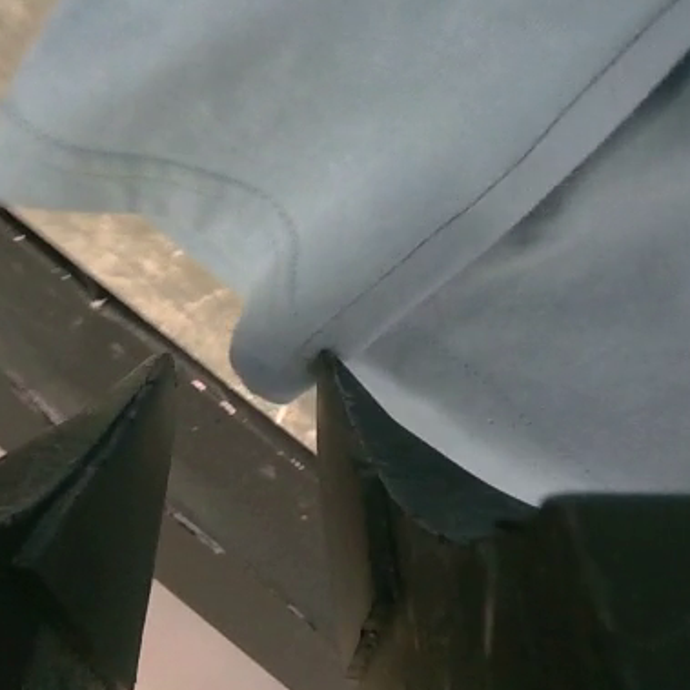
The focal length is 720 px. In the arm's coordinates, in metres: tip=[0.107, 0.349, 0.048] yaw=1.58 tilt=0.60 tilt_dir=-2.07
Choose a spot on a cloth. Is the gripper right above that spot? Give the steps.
Cloth: at (334, 64)
Where the gripper would land: (268, 347)
Offset right in the image ≈ 0.008 m
Offset up in the image ≈ 0.060 m
Image right, in the arm's axes = (cos(yaw), sin(yaw)) = (cos(1.58), sin(1.58)) = (-0.009, 1.000)
Image up, in the arm's axes = (-sin(yaw), cos(yaw)) = (-1.000, -0.009)
Move = offset right · image right + offset up · image up = 0.008 · (-0.009, 1.000) + 0.060 · (-1.000, -0.009) = (-0.060, 0.007) m
New position = tip + move = (0.107, 0.349) + (-0.060, 0.007) = (0.047, 0.356) m
Length of the move = √((-0.060)² + 0.007²) = 0.060 m
Lined up (within 0.02 m)? 0.060 ≥ 0.02, so no
